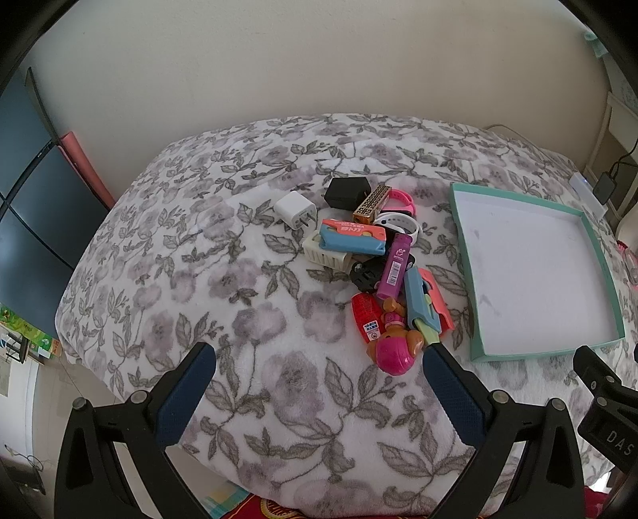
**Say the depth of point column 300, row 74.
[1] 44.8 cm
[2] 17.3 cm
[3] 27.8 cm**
1

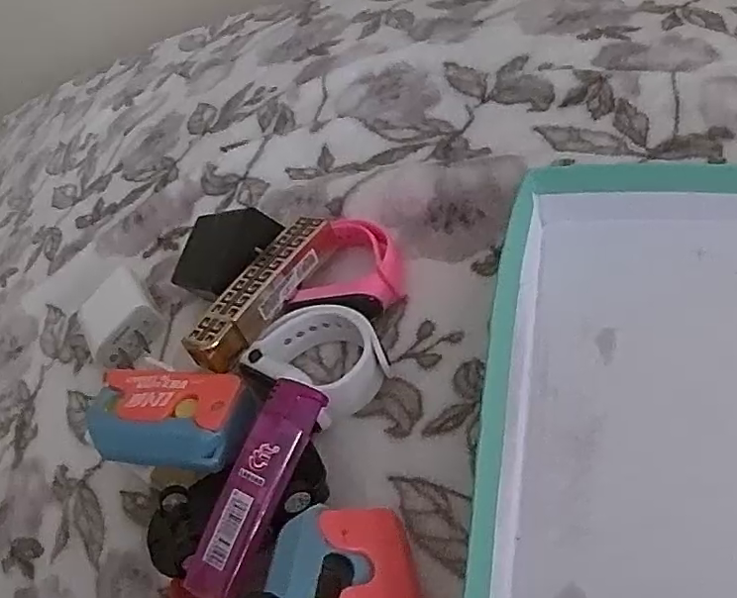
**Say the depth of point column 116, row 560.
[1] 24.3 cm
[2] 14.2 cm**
1

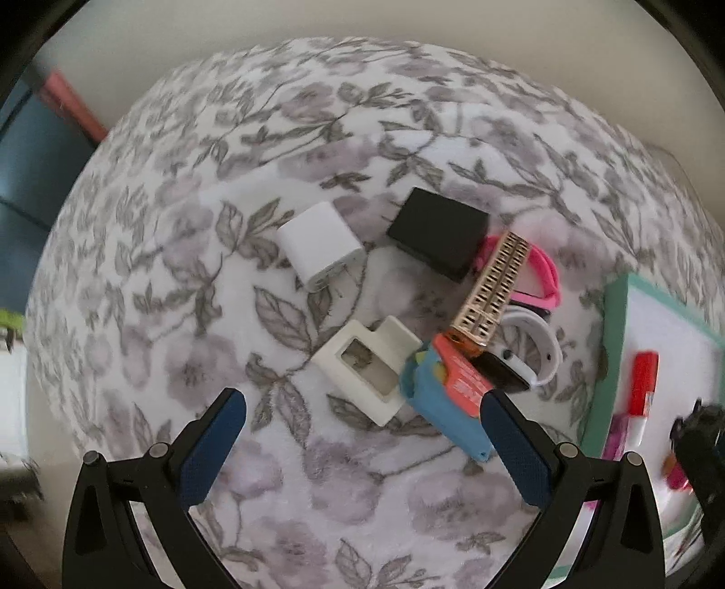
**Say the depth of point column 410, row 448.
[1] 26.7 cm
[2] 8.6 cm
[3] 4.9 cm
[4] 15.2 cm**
4

